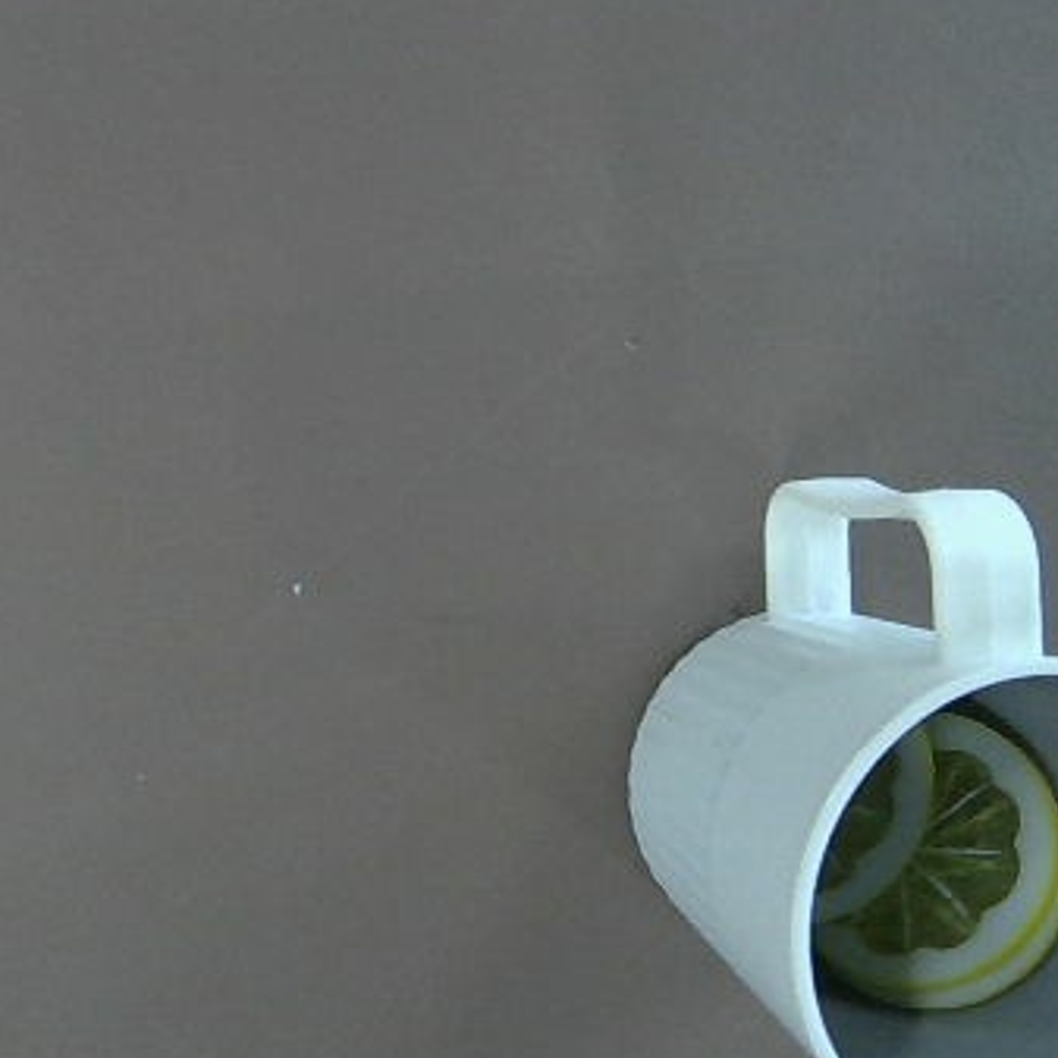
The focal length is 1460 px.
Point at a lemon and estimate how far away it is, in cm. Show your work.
Position in the image: (971, 912)
Edge pixels: (902, 1002), (1027, 755)
Size in pixels = √((1027 − 902)² + (1002 − 755)²) = 277 px
Actual size ≈ 5.3 cm
Distance from the camera = focal length × actual size ÷ size in pixels = 1460 × 5.3 ÷ 277 = 27.9 cm
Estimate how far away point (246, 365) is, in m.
0.306
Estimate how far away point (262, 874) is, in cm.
31.1
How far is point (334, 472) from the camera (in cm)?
30.9
